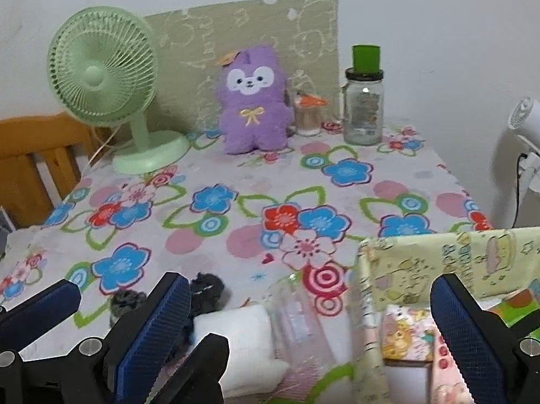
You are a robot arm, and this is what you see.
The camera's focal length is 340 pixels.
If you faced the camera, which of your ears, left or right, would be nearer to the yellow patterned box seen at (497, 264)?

left

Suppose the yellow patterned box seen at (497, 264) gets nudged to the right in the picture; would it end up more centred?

no

